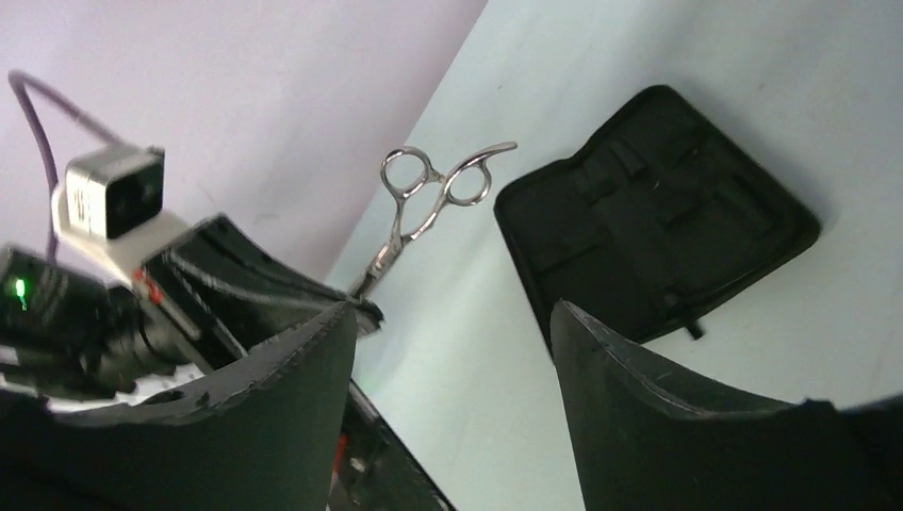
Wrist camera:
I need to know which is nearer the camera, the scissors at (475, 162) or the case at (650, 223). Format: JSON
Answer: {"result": "case"}
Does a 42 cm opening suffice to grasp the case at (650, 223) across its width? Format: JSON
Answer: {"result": true}
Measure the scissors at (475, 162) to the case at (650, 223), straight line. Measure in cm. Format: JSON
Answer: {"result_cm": 28.2}
